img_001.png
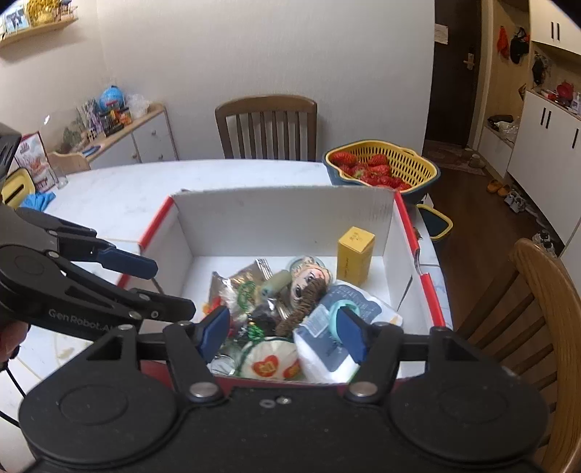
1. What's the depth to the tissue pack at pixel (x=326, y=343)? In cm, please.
21.7 cm
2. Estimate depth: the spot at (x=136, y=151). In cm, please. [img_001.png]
102.7 cm
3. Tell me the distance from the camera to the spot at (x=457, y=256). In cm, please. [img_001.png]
133.4 cm
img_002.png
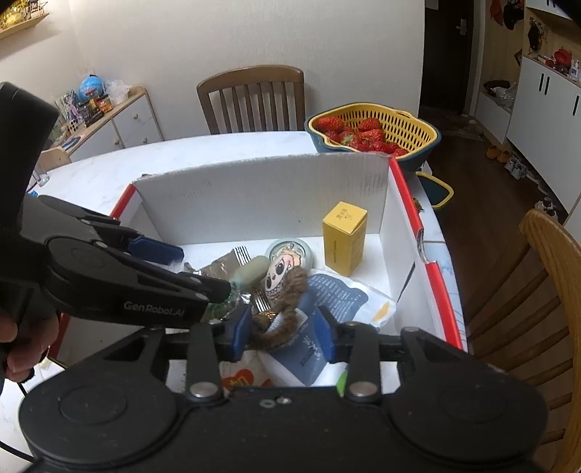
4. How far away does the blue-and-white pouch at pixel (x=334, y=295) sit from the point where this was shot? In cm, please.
21.3 cm
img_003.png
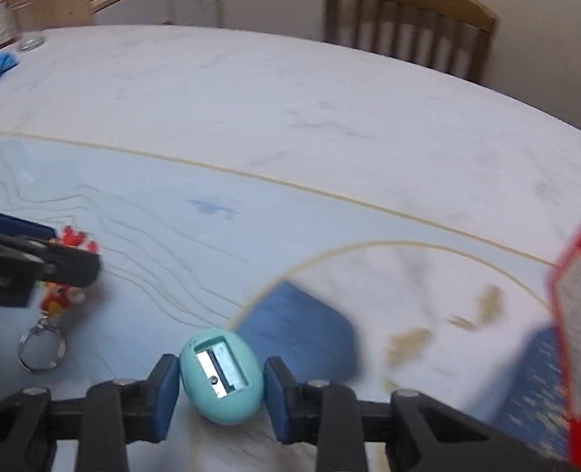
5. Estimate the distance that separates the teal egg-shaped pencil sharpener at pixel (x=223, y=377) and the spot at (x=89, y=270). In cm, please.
9.9 cm
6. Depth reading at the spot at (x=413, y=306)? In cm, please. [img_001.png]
22.6 cm
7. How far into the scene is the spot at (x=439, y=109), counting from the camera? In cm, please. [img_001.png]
217.7 cm
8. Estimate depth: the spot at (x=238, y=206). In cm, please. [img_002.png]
29.1 cm
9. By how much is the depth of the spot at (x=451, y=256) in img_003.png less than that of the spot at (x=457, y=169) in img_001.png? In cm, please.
180.8 cm
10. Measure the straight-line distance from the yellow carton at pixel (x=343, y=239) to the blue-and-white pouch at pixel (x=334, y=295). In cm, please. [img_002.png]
5.2 cm
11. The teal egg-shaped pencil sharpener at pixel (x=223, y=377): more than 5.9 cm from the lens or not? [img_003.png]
Yes
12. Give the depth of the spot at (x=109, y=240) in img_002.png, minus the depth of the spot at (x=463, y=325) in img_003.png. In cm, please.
-6.3 cm
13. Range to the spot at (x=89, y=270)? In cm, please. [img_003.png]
18.4 cm
